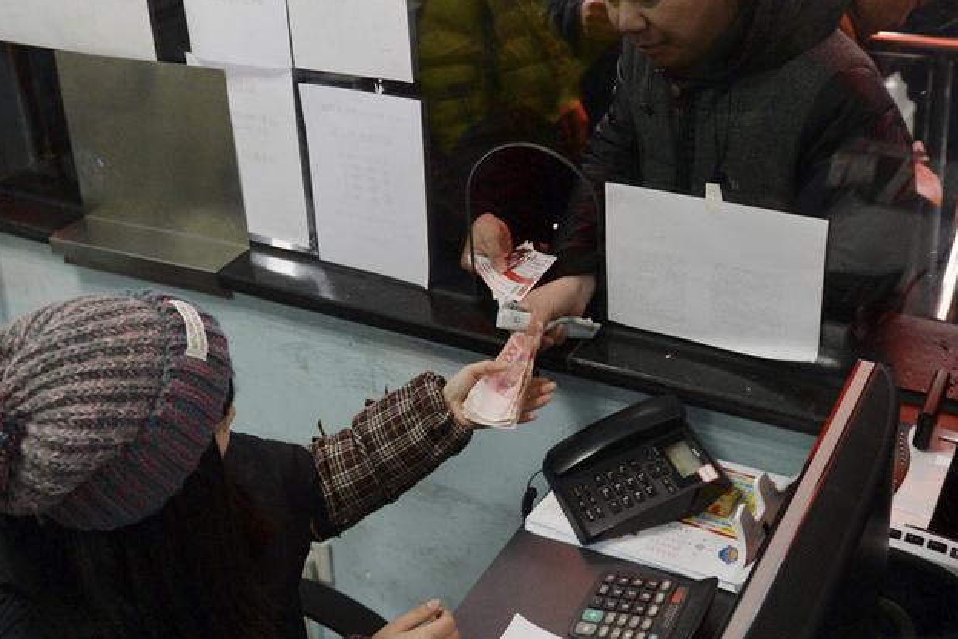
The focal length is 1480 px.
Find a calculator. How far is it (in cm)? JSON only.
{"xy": [642, 615], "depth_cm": 156.2}
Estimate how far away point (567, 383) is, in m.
1.91
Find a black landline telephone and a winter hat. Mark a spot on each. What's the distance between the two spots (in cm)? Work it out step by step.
Black landline telephone: at (633, 472), depth: about 172.1 cm
Winter hat: at (75, 412), depth: about 130.7 cm
Gap across the image: about 52.9 cm
Depth gap = 172.1 - 130.7 = 41.4 cm
Total distance = sqrt(gap across the image^2 + depth gap^2) = sqrt(52.9^2 + 41.4^2) = 67.2 cm
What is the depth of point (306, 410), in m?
2.20
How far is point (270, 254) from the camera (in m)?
2.16
